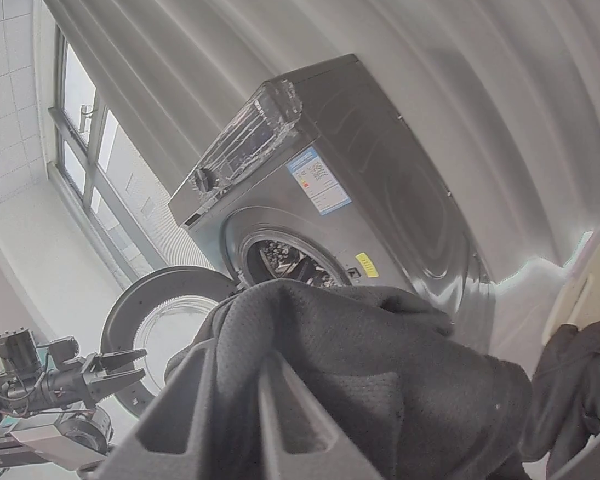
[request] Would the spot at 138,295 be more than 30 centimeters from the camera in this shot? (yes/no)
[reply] Yes.
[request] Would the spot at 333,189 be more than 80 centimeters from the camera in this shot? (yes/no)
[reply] No.
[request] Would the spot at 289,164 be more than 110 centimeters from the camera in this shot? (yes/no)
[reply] No.
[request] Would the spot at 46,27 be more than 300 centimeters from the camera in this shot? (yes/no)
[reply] No.
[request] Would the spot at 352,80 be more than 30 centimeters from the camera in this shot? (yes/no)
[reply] Yes.
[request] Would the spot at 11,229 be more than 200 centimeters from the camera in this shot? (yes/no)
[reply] Yes.
